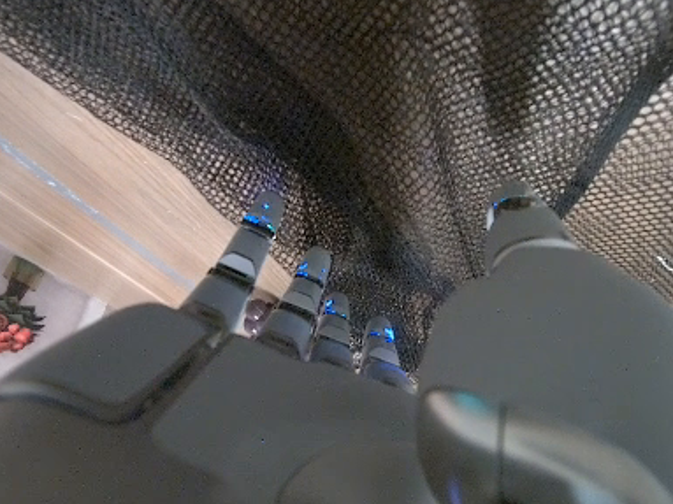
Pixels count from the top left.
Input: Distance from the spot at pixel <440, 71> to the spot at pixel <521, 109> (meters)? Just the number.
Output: 0.03
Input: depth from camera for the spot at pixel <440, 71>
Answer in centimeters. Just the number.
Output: 14
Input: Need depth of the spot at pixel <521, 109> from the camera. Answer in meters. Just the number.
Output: 0.14
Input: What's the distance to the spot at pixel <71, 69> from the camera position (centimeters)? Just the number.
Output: 18
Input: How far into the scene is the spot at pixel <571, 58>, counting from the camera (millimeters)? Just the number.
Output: 127
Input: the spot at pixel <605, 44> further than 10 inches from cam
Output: no
